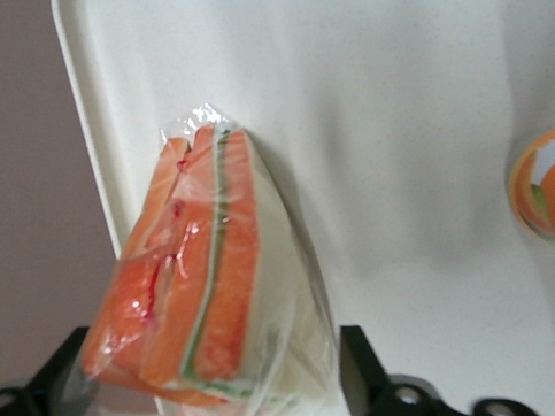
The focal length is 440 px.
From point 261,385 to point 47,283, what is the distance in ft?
0.53

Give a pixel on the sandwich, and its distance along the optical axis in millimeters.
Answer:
(212,260), 128 millimeters

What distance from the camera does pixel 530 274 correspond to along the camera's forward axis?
199 mm

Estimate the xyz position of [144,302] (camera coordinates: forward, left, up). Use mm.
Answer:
(124, 38, -27)

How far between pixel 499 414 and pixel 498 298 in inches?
4.72

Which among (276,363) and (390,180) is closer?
(276,363)

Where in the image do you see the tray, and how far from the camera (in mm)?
(397, 43), 175 mm

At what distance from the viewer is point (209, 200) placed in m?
0.15

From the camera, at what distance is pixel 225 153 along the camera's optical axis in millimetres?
171

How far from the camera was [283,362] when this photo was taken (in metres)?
0.15

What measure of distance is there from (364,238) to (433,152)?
48mm

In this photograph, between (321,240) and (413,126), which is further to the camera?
(321,240)

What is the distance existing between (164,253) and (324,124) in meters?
0.09

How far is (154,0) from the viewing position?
17.9 cm

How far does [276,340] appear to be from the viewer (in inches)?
5.20

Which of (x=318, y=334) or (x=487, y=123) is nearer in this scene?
(x=487, y=123)

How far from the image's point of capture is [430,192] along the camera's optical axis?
192mm

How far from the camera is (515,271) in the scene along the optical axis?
0.654 ft

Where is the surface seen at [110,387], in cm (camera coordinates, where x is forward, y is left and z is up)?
(24.3, 9.2, -9.9)
